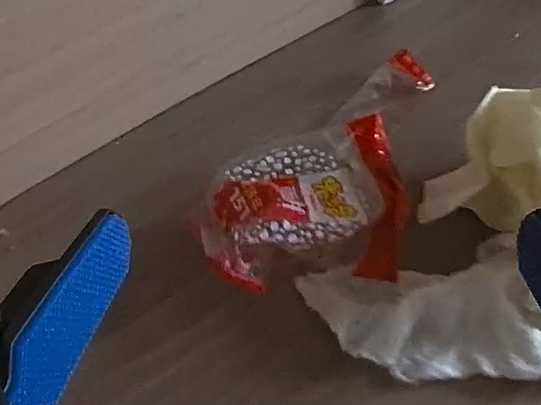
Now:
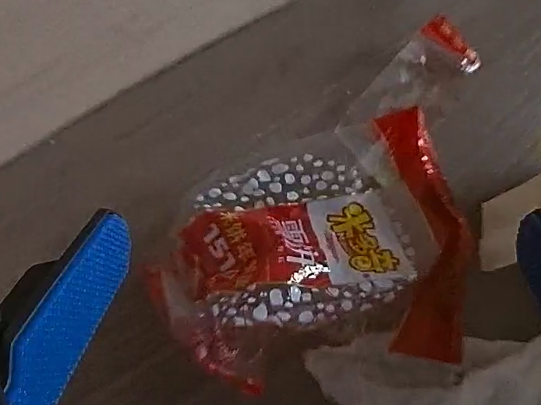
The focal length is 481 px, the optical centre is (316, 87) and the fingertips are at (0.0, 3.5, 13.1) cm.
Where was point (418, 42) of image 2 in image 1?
[385, 69]
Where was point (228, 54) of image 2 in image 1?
[247, 78]
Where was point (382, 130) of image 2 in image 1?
[352, 129]
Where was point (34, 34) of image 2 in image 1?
[113, 64]
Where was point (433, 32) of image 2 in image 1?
[397, 61]
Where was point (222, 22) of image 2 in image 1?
[245, 56]
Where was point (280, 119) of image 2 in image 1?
[283, 122]
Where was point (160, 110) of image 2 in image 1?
[198, 117]
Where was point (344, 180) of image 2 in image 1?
[324, 161]
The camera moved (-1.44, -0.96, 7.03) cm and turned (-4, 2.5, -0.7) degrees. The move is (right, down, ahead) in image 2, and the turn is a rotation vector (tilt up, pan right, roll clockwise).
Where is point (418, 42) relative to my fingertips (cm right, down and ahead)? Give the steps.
Same point in image 1: (385, 69)
Lens distortion: small
With the camera's turn undone = (385, 69) rotated by (4, -2.5, 0.7) degrees = (364, 36)
Parallax in x = 364 - 418 = -54 px
Pixels from centre = 364 - 316 = 48 px
Depth = (focal length × move right - pixels from centre × move ahead) / parallax = (481 × (-1.44) - 48 × 7.03) / (-54) = (-692.64 - 337.44) / (-54) = -1030.08 / (-54) = 19.1 cm
Right of the camera = (x - centre x) × depth / focal length = (418 - 316) × 19.1 / 481 = 4.1 cm
Down from the camera = (y - centre y) × depth / focal length = (42 - 87) × 19.1 / 481 = -1.8 cm
From the fingertips = (right, down, depth) - fingertips = (4.1, -1.8, 19.1) - (0.0, 3.5, 13.1) = (4.1, -5.3, 6.0) cm
If I closed now, would that point be between the fingertips? no
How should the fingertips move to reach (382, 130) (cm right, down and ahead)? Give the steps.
Same point in image 1: (352, 129)
Lens distortion: small
With the camera's turn undone = (352, 129) rotated by (4, -2.5, 0.7) degrees = (331, 96)
Parallax in x = 331 - 382 = -51 px
Pixels from centre = 331 - 316 = 15 px
Depth = (focal length × move right - pixels from centre × move ahead) / parallax = (481 × (-1.44) - 15 × 7.03) / (-51) = (-692.64 - 105.45) / (-51) = -798.09 / (-51) = 15.6 cm
Right of the camera = (x - centre x) × depth / focal length = (382 - 316) × 15.6 / 481 = 2.1 cm
Down from the camera = (y - centre y) × depth / focal length = (130 - 87) × 15.6 / 481 = 1.4 cm
From the fingertips = (right, down, depth) - fingertips = (2.1, 1.4, 15.6) - (0.0, 3.5, 13.1) = (2.1, -2.1, 2.5) cm
If I closed now, would that point be between the fingertips? no
